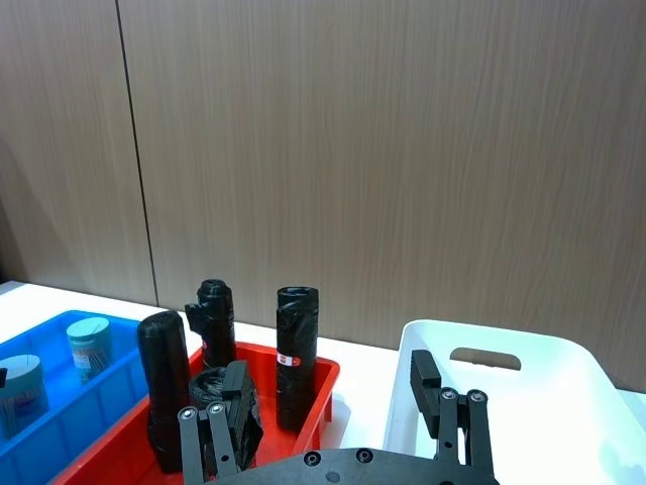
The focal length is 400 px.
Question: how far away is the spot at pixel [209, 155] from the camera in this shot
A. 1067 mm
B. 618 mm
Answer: B. 618 mm

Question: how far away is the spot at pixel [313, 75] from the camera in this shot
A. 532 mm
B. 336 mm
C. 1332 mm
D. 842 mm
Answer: A. 532 mm

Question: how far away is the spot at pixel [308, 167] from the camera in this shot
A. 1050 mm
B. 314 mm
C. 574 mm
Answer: C. 574 mm

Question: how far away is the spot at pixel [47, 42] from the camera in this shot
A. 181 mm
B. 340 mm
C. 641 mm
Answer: C. 641 mm

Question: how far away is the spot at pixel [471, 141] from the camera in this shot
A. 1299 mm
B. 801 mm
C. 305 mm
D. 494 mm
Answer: D. 494 mm

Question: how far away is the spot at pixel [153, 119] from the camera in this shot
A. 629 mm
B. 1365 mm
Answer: A. 629 mm

